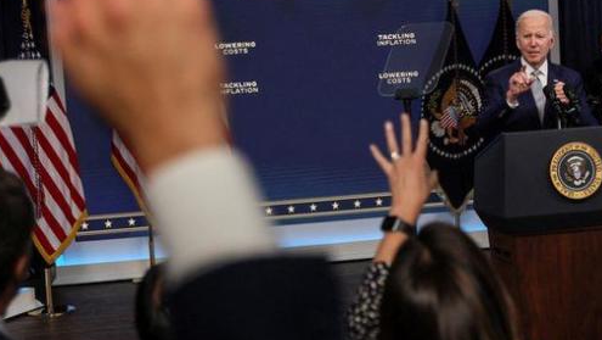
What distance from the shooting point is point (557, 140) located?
4.51 meters

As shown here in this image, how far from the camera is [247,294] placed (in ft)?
1.75

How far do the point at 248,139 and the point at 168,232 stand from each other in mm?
8579

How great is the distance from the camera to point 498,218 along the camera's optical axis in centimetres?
458

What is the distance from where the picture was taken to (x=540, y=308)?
461cm

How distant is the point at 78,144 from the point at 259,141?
4.39 feet

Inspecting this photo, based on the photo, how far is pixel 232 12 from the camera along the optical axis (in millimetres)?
9072

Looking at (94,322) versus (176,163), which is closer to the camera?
(176,163)

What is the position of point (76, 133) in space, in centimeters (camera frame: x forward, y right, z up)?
(887, -164, 26)

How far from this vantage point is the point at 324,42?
9164 mm

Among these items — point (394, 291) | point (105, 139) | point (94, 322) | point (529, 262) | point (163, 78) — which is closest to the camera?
point (163, 78)

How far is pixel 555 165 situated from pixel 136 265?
507 centimetres

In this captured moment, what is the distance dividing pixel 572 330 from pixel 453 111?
171 inches

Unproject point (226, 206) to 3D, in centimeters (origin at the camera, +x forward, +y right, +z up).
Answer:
(54, -3, -2)

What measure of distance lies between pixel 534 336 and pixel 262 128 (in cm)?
476

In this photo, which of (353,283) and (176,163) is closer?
(176,163)

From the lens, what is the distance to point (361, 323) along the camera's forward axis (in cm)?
189

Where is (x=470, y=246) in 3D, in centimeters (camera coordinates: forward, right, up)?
(163, 23, -10)

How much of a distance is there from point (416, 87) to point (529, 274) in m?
0.89

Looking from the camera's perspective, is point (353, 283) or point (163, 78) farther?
point (353, 283)

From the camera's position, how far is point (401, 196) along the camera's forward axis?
1946 millimetres

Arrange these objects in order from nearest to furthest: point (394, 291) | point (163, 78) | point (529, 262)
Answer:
point (163, 78)
point (394, 291)
point (529, 262)

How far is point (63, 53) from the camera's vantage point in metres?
0.54
